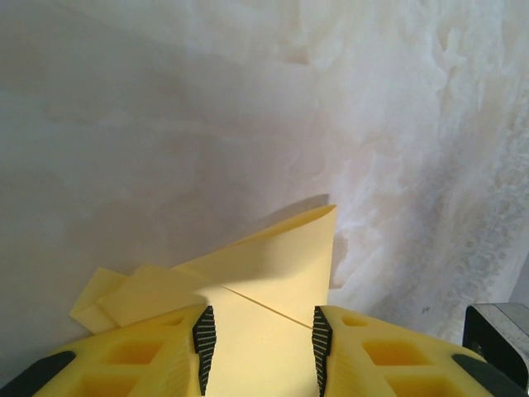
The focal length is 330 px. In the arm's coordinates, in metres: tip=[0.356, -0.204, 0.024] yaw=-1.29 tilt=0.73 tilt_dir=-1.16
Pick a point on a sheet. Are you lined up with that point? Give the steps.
Sheet: pixel (277, 265)
Going straight down, the gripper lands at: (240, 303)
Gap right in the image ≈ 0.016 m
Gap up in the image ≈ 0.008 m
Image right, in the arm's axes = (cos(yaw), sin(yaw)) = (cos(-1.29), sin(-1.29)) = (0.277, -0.961)
Image up, in the arm's axes = (-sin(yaw), cos(yaw)) = (0.961, 0.277)
Move = gap right × image right + gap up × image up = 0.016 × (0.277, -0.961) + 0.008 × (0.961, 0.277) = (0.012, -0.013) m
Target = tip + move = (0.356, -0.204) + (0.012, -0.013) = (0.368, -0.217) m
Length of the move = √(0.012² + (-0.013)²) = 0.018 m
Lined up (within 0.02 m)? 0.018 < 0.02, so yes
